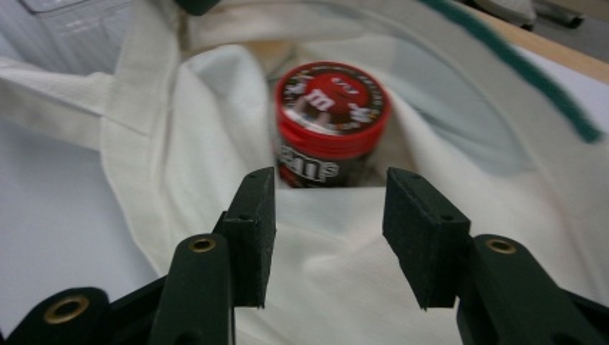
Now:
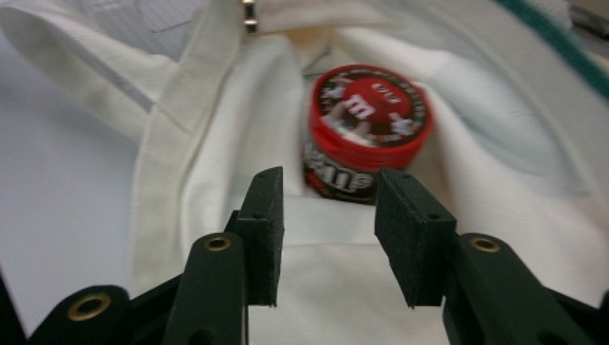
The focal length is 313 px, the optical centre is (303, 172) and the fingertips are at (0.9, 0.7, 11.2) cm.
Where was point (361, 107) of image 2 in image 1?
[321, 99]
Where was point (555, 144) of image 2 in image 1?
[502, 123]
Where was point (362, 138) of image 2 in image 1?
[324, 128]
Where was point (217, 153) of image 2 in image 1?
[186, 151]
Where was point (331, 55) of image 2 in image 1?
[296, 58]
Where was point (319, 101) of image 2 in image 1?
[282, 97]
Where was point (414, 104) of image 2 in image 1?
[372, 93]
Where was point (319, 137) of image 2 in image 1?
[285, 131]
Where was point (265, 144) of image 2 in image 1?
[234, 142]
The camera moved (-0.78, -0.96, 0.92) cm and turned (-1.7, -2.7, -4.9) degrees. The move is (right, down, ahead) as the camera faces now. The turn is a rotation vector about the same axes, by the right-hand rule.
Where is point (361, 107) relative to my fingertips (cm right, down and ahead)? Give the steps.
Same point in image 1: (321, 99)
Lens distortion: small
Corrected for the turn = (321, 99) rotated by (1.7, 2.7, 4.9) degrees = (343, 91)
Parallax in x = 343 − 361 = -18 px
Pixels from centre = 343 − 303 = 40 px
Depth = (focal length × move right − pixels from centre × move ahead) / parallax = (313 × (-0.78) − 40 × 0.92) / (-18) = (-244.14 − 36.8) / (-18) = -280.94 / (-18) = 15.6 cm
Right of the camera = (x − centre x) × depth / focal length = (361 − 303) × 15.6 / 313 = 2.9 cm
Down from the camera = (y − centre y) × depth / focal length = (107 − 172) × 15.6 / 313 = -3.2 cm
Offset = (right, down, depth) − fingertips = (2.9, -3.2, 15.6) − (0.9, 0.7, 11.2) = (2.0, -3.9, 4.4) cm
If I closed now, would that point be between the fingertips? no
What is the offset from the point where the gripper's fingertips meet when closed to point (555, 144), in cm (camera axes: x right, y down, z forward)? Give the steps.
Same point in image 1: (502, 123)
Lens distortion: small
Corrected for the turn = (502, 123) rotated by (1.7, 2.7, 4.9) degrees = (528, 130)
Parallax in x = 528 − 555 = -27 px
Pixels from centre = 528 − 303 = 225 px
Depth = (focal length × move right − pixels from centre × move ahead) / parallax = (313 × (-0.78) − 225 × 0.92) / (-27) = (-244.14 − 207) / (-27) = -451.14 / (-27) = 16.7 cm
Right of the camera ≈ 13.6 cm
Down from the camera ≈ -1.5 cm
Offset = (right, down, depth) − fingertips = (13.6, -1.5, 16.7) − (0.9, 0.7, 11.2) = (12.7, -2.2, 5.5) cm
If I closed now, would that point be between the fingertips? no
